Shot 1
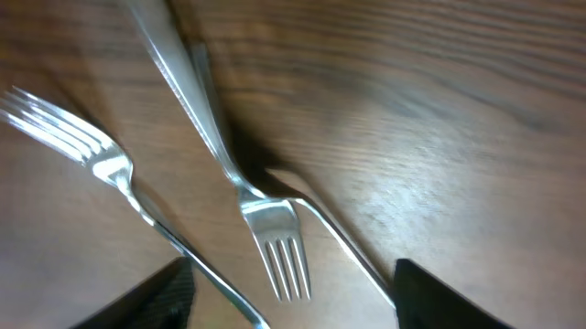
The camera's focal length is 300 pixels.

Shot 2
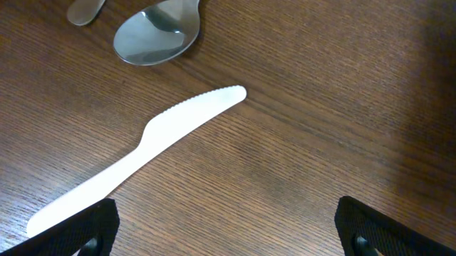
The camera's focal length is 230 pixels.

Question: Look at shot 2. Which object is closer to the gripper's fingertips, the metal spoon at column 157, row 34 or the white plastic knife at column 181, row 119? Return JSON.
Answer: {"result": "white plastic knife"}

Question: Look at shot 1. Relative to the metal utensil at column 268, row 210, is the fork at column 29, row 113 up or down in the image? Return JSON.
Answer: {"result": "up"}

